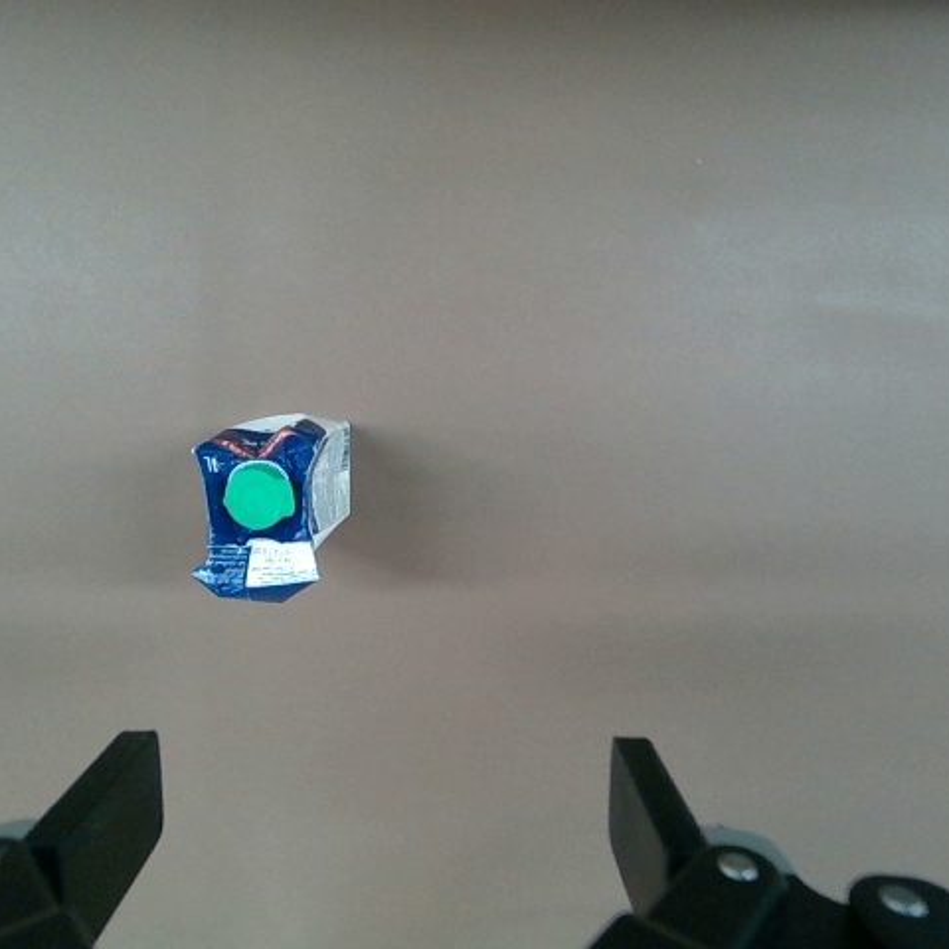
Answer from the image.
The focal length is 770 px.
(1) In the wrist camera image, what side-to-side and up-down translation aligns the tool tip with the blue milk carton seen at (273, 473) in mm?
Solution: 69 left and 38 up
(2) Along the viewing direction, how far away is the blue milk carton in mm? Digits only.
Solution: 367
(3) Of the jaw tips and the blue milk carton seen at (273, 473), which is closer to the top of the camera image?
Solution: the blue milk carton seen at (273, 473)
